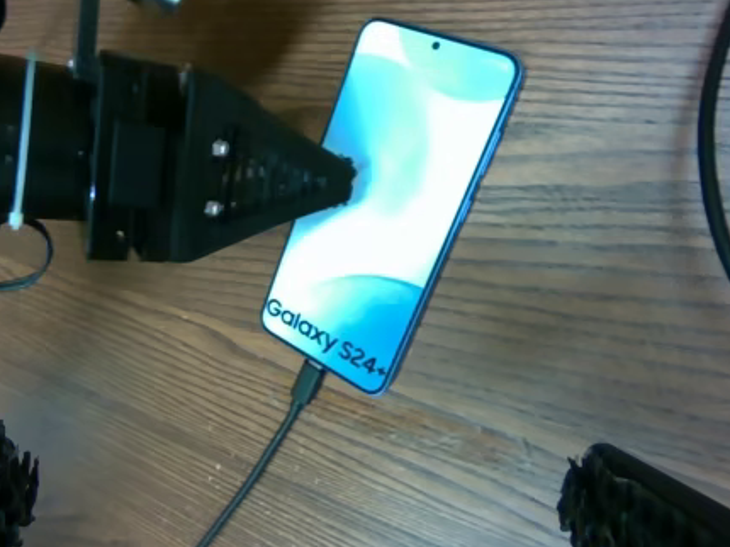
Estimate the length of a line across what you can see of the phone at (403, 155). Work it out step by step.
Actual size ≈ 15.6 cm
Opposite edges: (324, 367), (448, 36)
Apparent size = sqrt((448 - 324)^2 + (367 - 36)^2) = 353 px
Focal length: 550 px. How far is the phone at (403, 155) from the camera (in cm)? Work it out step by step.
Depth = focal length * actual size / apparent size = 550 * 15.6 / 353 = 24.3 cm
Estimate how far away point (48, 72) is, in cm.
17.8
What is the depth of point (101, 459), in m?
0.364
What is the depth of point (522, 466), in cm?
23.3
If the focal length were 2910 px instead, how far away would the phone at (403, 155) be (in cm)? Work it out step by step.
Depth = focal length * actual size / apparent size = 2910 * 15.6 / 353 = 128.6 cm
